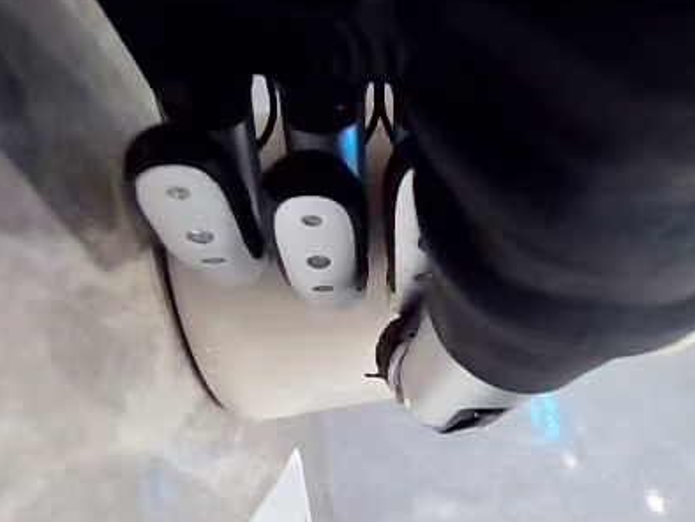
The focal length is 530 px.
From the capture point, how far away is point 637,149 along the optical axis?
47 mm

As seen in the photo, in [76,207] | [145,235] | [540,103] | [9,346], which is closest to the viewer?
[540,103]

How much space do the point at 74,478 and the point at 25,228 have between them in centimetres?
4.1

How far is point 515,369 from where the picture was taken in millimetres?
80

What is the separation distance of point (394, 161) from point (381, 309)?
6.3cm

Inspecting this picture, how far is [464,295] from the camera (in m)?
0.071

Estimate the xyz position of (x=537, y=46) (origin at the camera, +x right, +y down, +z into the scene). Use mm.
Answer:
(17, -18, 47)

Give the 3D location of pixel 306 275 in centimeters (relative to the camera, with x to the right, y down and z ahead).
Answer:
(-0.9, 0.4, 12.1)

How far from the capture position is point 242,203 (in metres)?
0.113

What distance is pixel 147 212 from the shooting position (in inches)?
4.35

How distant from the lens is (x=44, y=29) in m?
0.106

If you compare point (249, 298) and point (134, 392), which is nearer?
point (134, 392)

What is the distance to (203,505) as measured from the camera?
5.78 inches

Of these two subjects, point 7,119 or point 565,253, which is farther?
point 7,119

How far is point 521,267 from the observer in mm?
63

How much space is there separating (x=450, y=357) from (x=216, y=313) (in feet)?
0.282

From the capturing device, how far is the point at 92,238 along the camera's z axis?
4.32 inches

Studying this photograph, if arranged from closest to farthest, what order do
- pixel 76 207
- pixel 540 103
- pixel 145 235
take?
pixel 540 103 → pixel 76 207 → pixel 145 235

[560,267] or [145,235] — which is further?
[145,235]

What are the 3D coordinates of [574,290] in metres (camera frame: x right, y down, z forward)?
(0.027, 0.004, 0.062)

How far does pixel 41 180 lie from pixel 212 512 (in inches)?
4.05

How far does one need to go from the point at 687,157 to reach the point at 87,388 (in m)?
0.098

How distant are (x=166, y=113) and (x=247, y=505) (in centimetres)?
14.3
